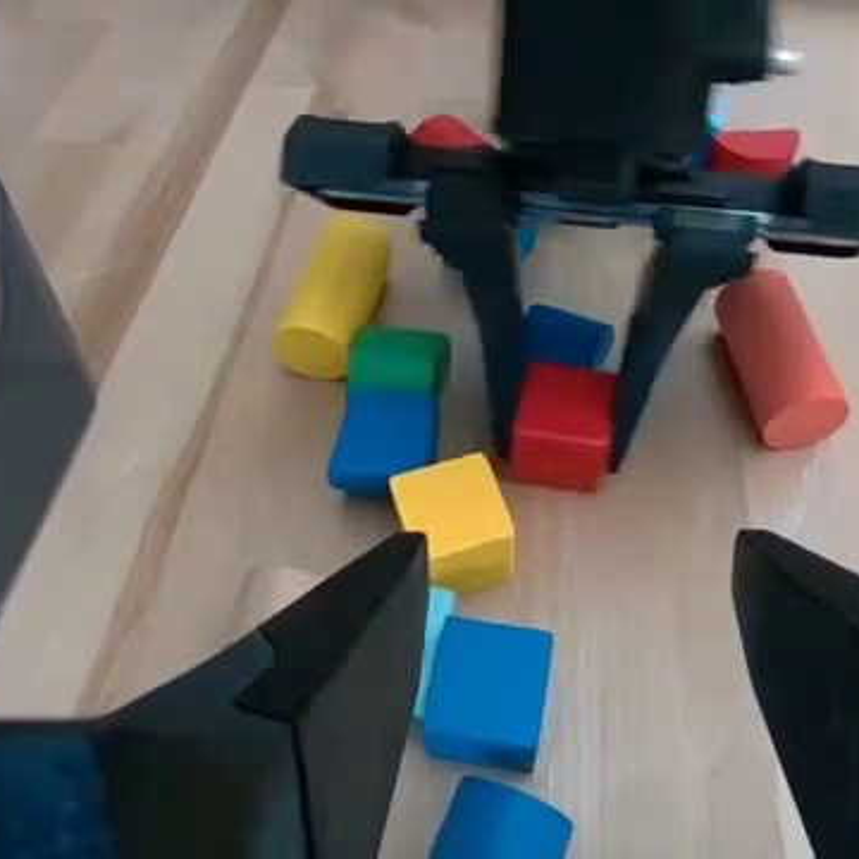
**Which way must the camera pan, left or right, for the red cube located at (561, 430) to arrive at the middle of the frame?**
right

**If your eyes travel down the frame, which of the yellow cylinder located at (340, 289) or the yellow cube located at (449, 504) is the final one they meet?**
the yellow cube

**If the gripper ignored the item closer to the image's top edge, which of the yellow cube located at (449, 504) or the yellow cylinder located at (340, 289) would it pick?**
the yellow cube

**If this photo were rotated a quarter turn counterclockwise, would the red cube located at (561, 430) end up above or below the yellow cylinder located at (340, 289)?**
above

